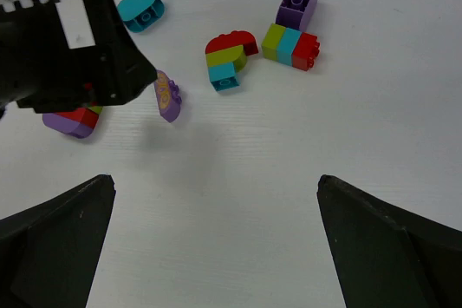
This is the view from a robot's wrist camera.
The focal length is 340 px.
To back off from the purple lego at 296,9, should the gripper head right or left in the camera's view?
left

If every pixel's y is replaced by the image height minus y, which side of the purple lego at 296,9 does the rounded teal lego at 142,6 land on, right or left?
left

